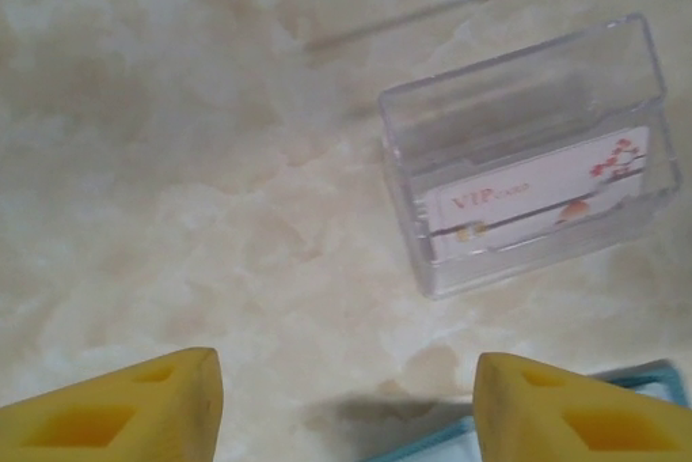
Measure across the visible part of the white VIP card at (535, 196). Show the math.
True size ≈ 9.2 cm
Edge pixels: (429, 229), (645, 162)
Size in pixels = √((645 - 429)² + (229 - 162)²) = 226 px
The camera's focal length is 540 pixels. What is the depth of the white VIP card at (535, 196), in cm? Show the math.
Distance from the camera = focal length · true size / size in pixels = 540 · 9.2 / 226 = 22.0 cm
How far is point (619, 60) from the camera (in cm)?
25.5
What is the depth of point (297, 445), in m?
0.24
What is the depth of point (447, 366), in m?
0.24
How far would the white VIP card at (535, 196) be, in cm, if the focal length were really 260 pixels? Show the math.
Distance from the camera = focal length · true size / size in pixels = 260 · 9.2 / 226 = 10.6 cm
